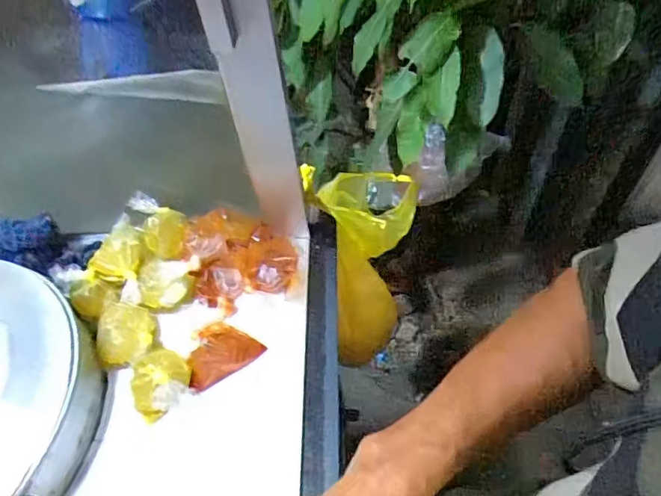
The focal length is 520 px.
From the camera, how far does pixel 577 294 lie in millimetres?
368

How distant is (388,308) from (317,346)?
425mm

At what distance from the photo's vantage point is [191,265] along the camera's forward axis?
1.878 feet

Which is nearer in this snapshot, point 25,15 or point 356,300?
point 25,15

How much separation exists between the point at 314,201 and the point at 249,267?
0.411 ft

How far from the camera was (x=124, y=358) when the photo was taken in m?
0.539

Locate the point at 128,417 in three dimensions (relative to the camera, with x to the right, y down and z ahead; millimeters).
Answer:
(-205, 172, 527)

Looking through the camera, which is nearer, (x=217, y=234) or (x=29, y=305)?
(x=29, y=305)

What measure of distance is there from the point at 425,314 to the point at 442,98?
888 mm

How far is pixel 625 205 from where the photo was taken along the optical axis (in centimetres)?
132.2

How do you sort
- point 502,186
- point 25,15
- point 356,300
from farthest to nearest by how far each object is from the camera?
1. point 502,186
2. point 356,300
3. point 25,15

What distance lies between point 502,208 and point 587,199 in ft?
0.651

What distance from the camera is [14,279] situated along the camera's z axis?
0.545 metres

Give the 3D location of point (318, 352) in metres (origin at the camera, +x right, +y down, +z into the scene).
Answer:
(-0.013, 0.114, 0.565)

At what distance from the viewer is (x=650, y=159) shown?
1.265 m

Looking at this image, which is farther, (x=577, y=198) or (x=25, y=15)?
(x=577, y=198)

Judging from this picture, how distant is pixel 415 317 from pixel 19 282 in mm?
1110

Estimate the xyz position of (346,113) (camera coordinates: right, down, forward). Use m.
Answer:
(0.032, -0.271, 1.047)

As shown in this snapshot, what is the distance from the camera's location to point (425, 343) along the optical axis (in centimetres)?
147.8

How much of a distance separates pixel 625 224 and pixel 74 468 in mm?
1370

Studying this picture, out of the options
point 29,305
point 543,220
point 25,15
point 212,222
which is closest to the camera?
point 29,305

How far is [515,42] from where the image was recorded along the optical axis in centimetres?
65.3

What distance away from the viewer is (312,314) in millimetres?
588
